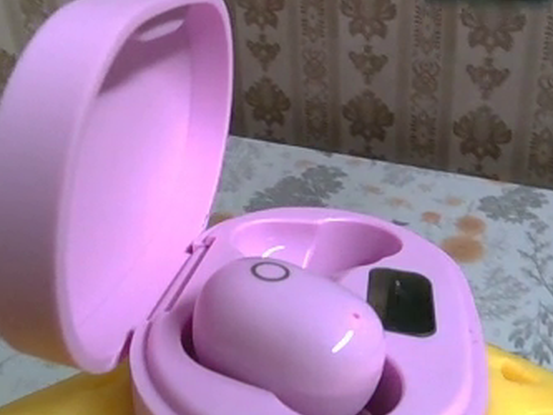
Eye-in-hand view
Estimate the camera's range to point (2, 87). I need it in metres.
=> Roughly 0.633 m
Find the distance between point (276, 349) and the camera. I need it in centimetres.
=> Roughly 6.2 cm
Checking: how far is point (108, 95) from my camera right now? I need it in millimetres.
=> Roughly 77 mm
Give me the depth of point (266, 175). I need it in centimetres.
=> Roughly 73.9 cm
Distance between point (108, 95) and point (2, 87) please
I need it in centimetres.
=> Roughly 61.8 cm
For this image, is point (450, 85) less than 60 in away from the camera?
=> Yes
